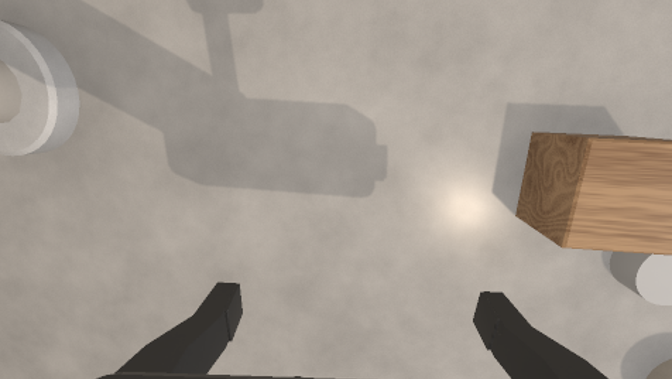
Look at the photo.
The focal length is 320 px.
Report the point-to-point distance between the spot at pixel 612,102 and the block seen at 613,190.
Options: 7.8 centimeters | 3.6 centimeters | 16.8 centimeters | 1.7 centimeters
7.8 centimeters
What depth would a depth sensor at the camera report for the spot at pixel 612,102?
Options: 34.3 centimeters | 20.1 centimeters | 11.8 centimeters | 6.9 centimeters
20.1 centimeters
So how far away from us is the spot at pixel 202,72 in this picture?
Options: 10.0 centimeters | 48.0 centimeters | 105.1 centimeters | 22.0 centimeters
22.0 centimeters
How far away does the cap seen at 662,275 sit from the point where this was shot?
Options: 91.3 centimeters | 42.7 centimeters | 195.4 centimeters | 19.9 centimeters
19.9 centimeters
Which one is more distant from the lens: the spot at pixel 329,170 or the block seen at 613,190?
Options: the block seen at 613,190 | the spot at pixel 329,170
the spot at pixel 329,170
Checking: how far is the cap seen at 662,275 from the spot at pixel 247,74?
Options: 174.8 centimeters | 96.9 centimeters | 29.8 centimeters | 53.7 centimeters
29.8 centimeters
